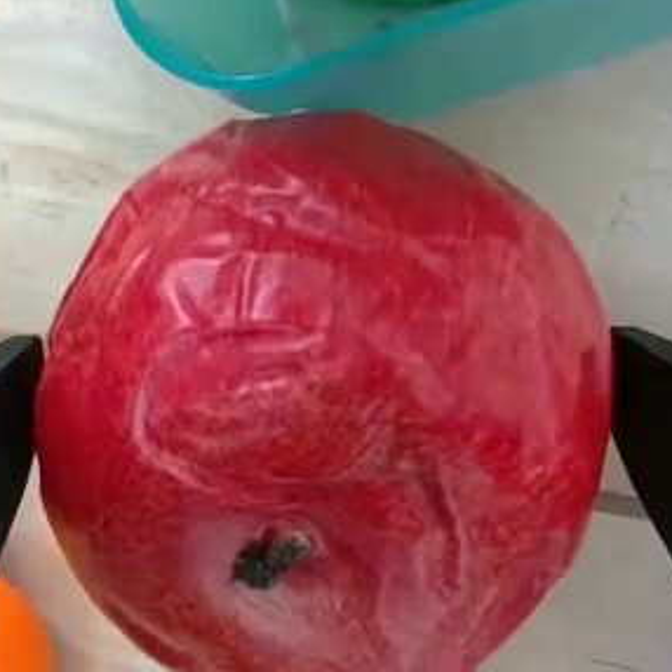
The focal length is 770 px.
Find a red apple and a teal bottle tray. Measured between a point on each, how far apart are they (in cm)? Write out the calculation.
Red apple: pixel (320, 391), depth ≈ 7.3 cm
Teal bottle tray: pixel (508, 1), depth ≈ 8.1 cm
Offset across the image ≈ 4.5 cm
Depth offset = 8.1 − 7.3 = 0.8 cm
Straight-line distance = √(offset across the image² + depth offset²) = √(4.5² + 0.8²) = 4.6 cm
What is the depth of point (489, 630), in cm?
8.1
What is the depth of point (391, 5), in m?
0.15
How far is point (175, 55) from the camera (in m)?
0.09
